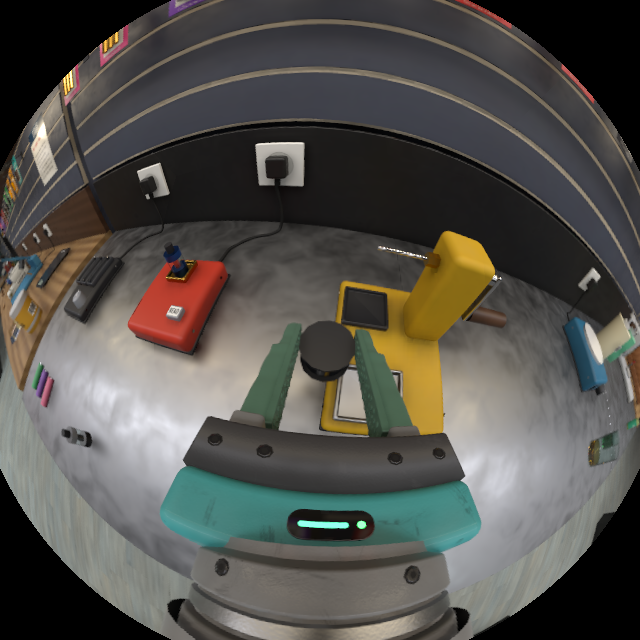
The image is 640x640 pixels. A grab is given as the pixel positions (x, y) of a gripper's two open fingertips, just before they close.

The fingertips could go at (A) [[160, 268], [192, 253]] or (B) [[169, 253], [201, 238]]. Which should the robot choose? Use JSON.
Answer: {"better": "A", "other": "misses"}

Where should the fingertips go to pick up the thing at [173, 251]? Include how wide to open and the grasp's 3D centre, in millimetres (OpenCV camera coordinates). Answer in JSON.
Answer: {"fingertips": [[159, 274], [194, 251]], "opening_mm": 61, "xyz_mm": [-197, -79, 239]}

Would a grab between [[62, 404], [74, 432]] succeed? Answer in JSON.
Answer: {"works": false, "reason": "finger_hits_object"}

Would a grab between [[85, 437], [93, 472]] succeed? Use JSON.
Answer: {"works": false, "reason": "misses"}

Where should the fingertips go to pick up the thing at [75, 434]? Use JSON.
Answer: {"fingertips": [[78, 422], [78, 452]]}

